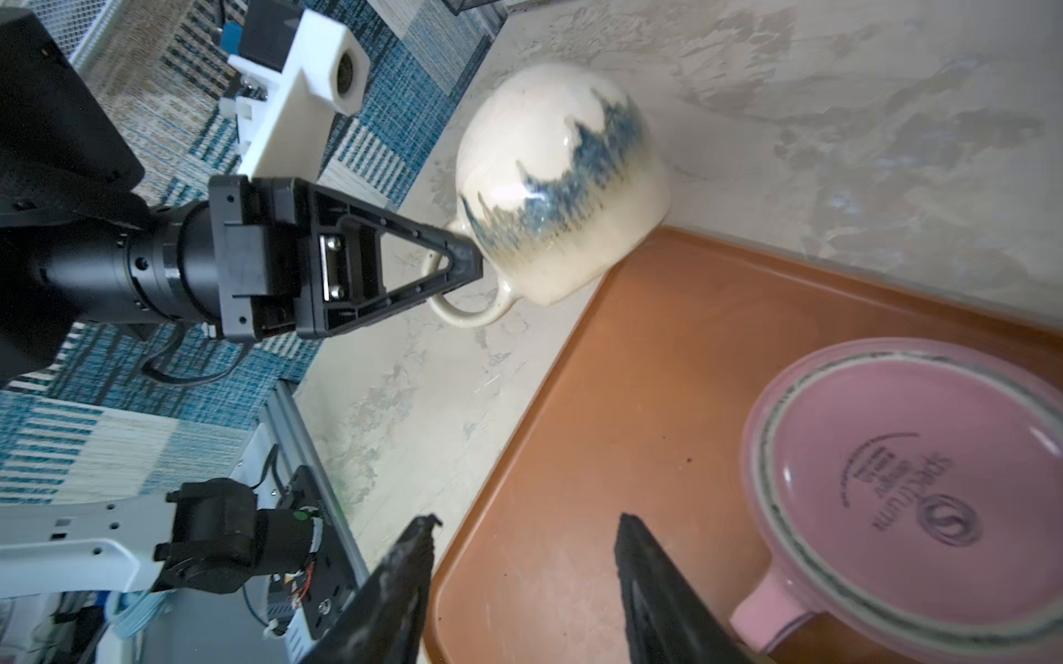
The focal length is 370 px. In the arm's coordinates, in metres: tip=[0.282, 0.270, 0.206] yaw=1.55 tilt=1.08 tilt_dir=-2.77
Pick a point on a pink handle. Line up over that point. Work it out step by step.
Pink handle: pixel (769, 614)
Going straight down, the gripper lands at: (699, 539)
Error right in the picture ≈ 0.039 m
Error up in the picture ≈ -0.024 m
Picture right, in the arm's axes = (cos(yaw), sin(yaw)) = (cos(1.55), sin(1.55)) = (0.021, 1.000)
Picture up, in the arm's axes = (-sin(yaw), cos(yaw)) = (-1.000, 0.021)
Move = error right · picture right + error up · picture up = 0.039 · (0.021, 1.000) + (-0.024) · (-1.000, 0.021) = (0.025, 0.038) m
Target = tip + move = (0.282, 0.270) + (0.025, 0.038) = (0.307, 0.308) m
Length of the move = √(0.025² + 0.038²) = 0.045 m
Lined up before the move (within 0.02 m)? 0.045 ≥ 0.02, so no
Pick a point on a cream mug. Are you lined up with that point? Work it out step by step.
Cream mug: pixel (562, 187)
Going straight down, the gripper lands at: (699, 539)
Error right in the picture ≈ 0.014 m, after correcting for the viewing angle (in raw pixels, the point is left of the landing spot)
Error up in the picture ≈ 0.118 m
Picture right, in the arm's axes = (cos(yaw), sin(yaw)) = (cos(1.55), sin(1.55)) = (0.021, 1.000)
Picture up, in the arm's axes = (-sin(yaw), cos(yaw)) = (-1.000, 0.021)
Move = error right · picture right + error up · picture up = 0.014 · (0.021, 1.000) + 0.118 · (-1.000, 0.021) = (-0.118, 0.016) m
Target = tip + move = (0.282, 0.270) + (-0.118, 0.016) = (0.164, 0.286) m
Length of the move = √((-0.118)² + 0.016²) = 0.119 m
Lined up (within 0.02 m)? 0.119 ≥ 0.02, so no
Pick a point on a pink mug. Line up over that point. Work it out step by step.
Pink mug: pixel (902, 455)
Going straight down, the gripper lands at: (699, 539)
Error right in the picture ≈ 0.089 m
Error up in the picture ≈ 0.021 m
Picture right, in the arm's axes = (cos(yaw), sin(yaw)) = (cos(1.55), sin(1.55)) = (0.021, 1.000)
Picture up, in the arm's axes = (-sin(yaw), cos(yaw)) = (-1.000, 0.021)
Move = error right · picture right + error up · picture up = 0.089 · (0.021, 1.000) + 0.021 · (-1.000, 0.021) = (-0.019, 0.089) m
Target = tip + move = (0.282, 0.270) + (-0.019, 0.089) = (0.263, 0.359) m
Length of the move = √((-0.019)² + 0.089²) = 0.091 m
Lined up before the move (within 0.02 m)? 0.091 ≥ 0.02, so no
